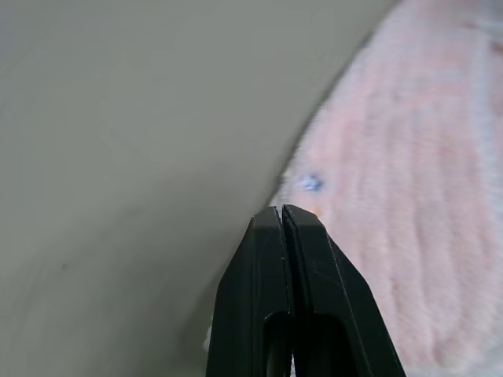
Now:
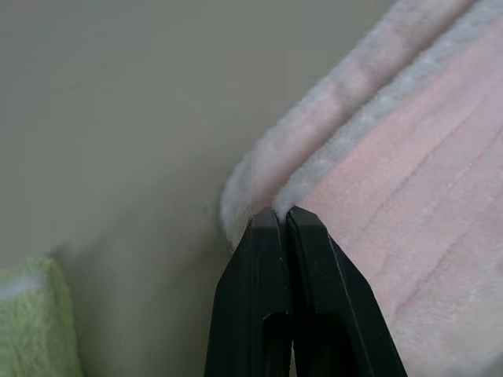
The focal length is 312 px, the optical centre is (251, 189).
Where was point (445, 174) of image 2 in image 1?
hidden
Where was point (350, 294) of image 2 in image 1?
on the gripper
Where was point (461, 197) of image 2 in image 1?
hidden
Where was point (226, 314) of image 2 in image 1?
on the gripper
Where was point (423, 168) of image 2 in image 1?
hidden
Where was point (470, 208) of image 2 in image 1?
hidden
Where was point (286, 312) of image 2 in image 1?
on the gripper
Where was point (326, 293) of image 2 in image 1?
on the gripper
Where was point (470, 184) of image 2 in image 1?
hidden
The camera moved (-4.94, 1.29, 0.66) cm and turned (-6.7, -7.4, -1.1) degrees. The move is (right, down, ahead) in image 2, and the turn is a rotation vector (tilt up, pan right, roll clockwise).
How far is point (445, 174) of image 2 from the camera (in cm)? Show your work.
In image 1: hidden, so can't triangulate
Depth by eye ≈ 11.7 cm
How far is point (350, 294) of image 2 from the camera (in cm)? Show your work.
In image 1: it moves with the camera, so can't triangulate
Depth by eye ≈ 6.2 cm
